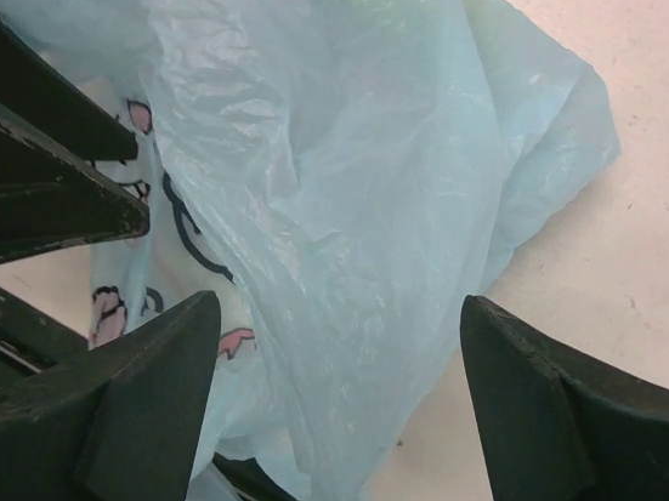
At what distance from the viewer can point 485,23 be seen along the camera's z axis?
0.946 ft

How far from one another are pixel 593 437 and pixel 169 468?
0.263 feet

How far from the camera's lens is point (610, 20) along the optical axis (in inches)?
12.91

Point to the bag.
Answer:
[347, 192]

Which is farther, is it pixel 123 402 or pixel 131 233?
pixel 131 233

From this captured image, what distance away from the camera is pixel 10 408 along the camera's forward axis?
6.9 cm

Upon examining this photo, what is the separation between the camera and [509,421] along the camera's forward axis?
10.5cm

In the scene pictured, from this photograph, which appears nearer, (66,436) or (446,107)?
(66,436)

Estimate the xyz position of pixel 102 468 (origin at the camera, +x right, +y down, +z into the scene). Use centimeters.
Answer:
(-3.4, 3.2, 7.9)

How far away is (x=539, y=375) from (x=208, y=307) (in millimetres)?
85

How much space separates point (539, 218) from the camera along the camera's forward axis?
0.278 m

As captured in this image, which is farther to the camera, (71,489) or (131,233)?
(131,233)

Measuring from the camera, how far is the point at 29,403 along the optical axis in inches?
2.85

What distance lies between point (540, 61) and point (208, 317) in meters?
0.235

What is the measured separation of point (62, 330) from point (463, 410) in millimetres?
253

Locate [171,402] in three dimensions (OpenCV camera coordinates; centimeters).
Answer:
(-3.3, 3.1, 10.9)

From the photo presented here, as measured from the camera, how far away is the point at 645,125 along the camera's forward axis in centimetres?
31.3

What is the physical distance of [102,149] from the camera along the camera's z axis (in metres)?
0.267
